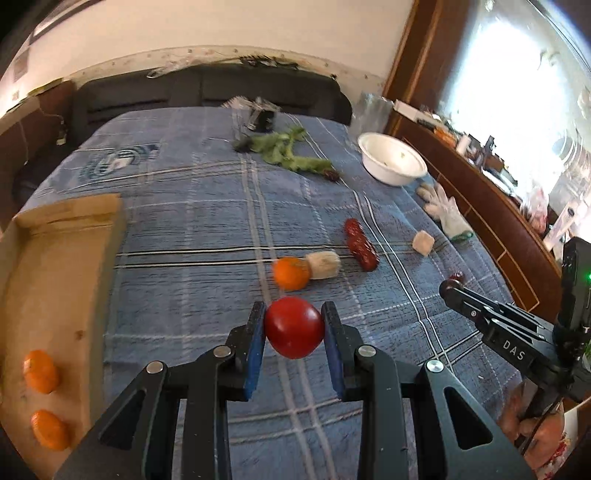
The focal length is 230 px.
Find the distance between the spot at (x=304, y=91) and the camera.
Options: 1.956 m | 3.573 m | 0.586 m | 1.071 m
1.071 m
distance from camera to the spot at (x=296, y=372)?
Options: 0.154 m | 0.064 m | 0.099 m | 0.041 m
0.154 m
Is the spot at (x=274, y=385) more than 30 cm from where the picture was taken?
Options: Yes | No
No
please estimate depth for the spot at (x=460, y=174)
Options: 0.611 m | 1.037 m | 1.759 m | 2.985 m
0.611 m
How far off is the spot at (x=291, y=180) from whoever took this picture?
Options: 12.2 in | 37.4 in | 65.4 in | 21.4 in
12.2 in
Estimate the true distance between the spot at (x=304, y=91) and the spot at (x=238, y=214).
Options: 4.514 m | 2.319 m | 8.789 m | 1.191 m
1.191 m
